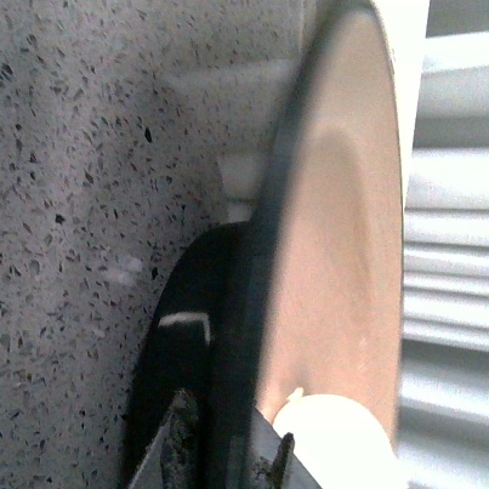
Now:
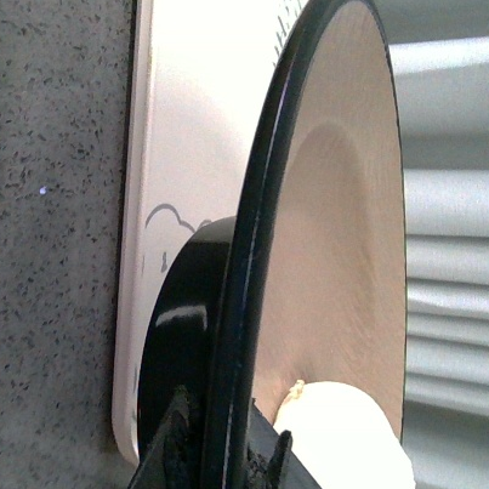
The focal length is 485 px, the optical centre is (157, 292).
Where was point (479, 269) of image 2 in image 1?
out of view
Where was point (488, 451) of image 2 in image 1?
out of view
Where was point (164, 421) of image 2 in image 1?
on the gripper
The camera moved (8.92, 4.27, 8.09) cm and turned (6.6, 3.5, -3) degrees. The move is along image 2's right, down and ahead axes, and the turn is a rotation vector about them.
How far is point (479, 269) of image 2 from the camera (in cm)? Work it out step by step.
In image 1: out of view, so can't triangulate
Estimated depth ≈ 39.9 cm
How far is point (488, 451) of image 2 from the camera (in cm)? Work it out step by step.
In image 1: out of view, so can't triangulate
Estimated depth ≈ 42.6 cm
